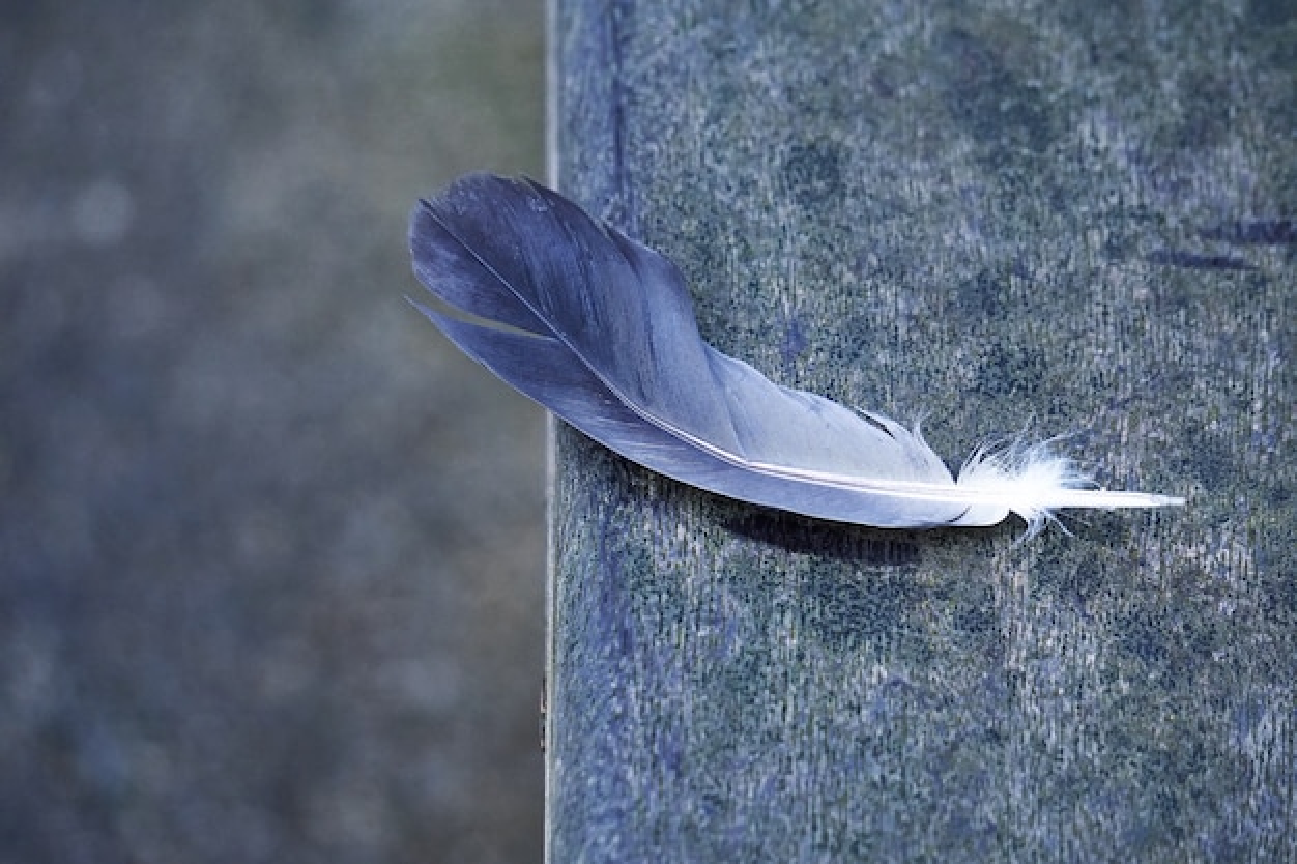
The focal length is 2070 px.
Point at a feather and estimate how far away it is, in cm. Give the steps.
Position in the image: (684, 386)
Opposite edges: (411, 243), (1175, 504)
Size in the image = sqrt((1175 - 411)**2 + (504 - 243)**2) = 807 px
True size ~ 12.5 cm
Depth = focal length * true size / size in the image = 2070 * 12.5 / 807 = 32.1 cm
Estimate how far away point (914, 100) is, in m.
0.366
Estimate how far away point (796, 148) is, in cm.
35.9
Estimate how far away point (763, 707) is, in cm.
29.7
